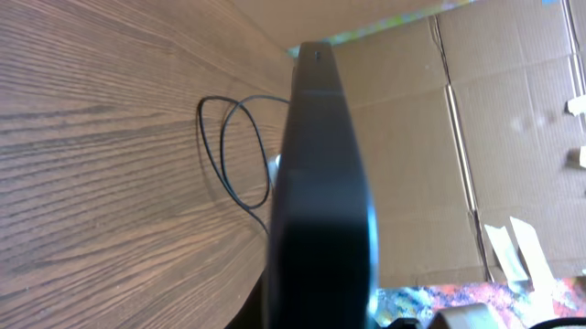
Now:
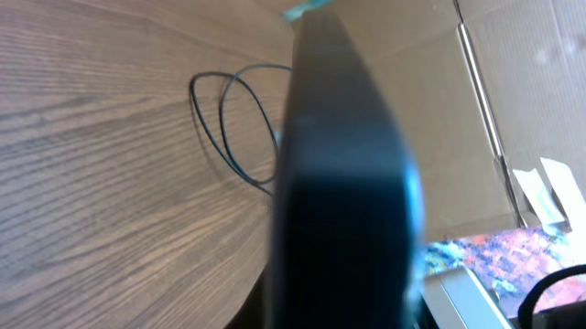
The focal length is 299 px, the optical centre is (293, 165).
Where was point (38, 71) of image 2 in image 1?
[69, 77]
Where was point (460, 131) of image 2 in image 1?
[439, 182]
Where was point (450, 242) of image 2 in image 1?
[421, 289]
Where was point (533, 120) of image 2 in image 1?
[505, 180]
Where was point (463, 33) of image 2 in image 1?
[450, 93]
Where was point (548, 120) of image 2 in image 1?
[518, 182]
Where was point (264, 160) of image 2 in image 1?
[255, 185]
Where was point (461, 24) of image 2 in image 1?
[448, 85]
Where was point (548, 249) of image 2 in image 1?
[511, 305]
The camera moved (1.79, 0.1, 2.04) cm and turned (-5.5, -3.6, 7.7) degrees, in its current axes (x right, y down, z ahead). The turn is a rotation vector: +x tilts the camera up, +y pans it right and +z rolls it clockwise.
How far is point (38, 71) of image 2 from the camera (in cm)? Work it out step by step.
Match in image 1: (69, 77)
Lens distortion: small
Without the rotation = (69, 77) rotated by (5.5, 3.6, -7.7) degrees = (80, 79)
Shift in x = 80 − 38 = 42 px
Pixels from centre = 80 − 293 = -213 px
Depth = (focal length × move right − pixels from centre × move ahead) ÷ shift = (299 × 1.79 − (-213) × 2.04) ÷ 42 = (535.21 − (-434.52)) ÷ 42 = 969.73 ÷ 42 = 23.1 cm
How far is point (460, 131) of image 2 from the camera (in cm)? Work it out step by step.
Match in image 1: (439, 182)
Lens distortion: small
Without the rotation = (439, 182) rotated by (5.5, 3.6, -7.7) degrees = (462, 132)
Shift in x = 462 − 460 = 2 px, too small to triangulate
Depth ≈ 84.6 cm
